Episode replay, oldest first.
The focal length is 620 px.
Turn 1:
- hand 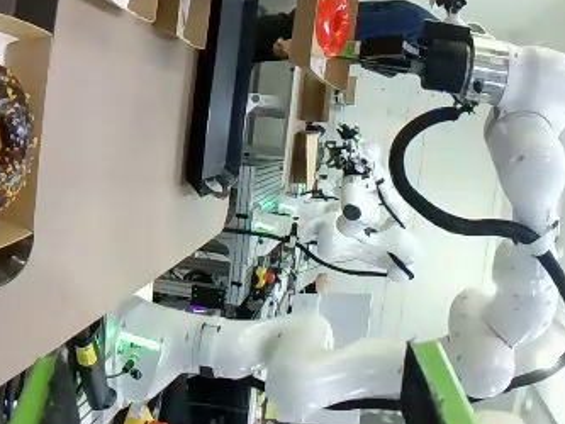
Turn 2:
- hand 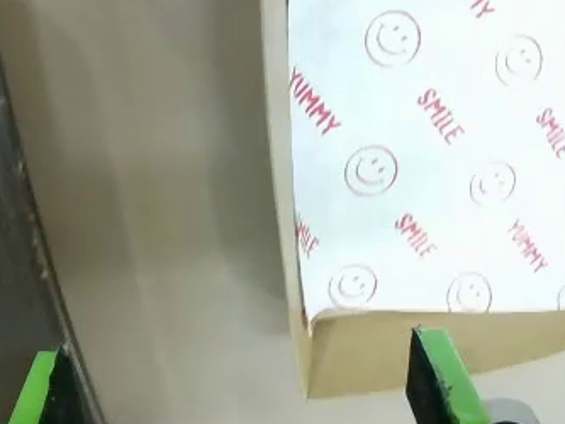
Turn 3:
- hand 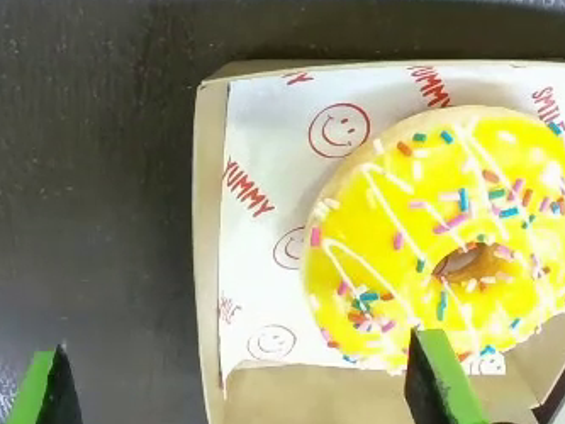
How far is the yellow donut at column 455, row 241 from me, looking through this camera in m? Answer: 0.17
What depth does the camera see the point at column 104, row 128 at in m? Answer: 0.17
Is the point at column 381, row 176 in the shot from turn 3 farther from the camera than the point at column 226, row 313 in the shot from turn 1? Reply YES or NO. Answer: NO
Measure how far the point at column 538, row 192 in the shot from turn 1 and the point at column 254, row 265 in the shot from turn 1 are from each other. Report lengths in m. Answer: 2.22
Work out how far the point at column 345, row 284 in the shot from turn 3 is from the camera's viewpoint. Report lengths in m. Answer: 0.17
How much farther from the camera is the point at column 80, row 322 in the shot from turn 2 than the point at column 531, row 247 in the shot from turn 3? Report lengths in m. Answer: 0.05
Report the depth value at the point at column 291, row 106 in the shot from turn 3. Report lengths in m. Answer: 0.16
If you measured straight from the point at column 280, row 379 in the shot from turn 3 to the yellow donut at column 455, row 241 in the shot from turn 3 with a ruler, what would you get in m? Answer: 0.09
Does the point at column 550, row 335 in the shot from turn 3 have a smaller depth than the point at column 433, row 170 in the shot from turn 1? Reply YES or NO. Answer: YES
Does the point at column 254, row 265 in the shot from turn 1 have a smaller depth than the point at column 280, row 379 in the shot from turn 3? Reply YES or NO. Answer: NO
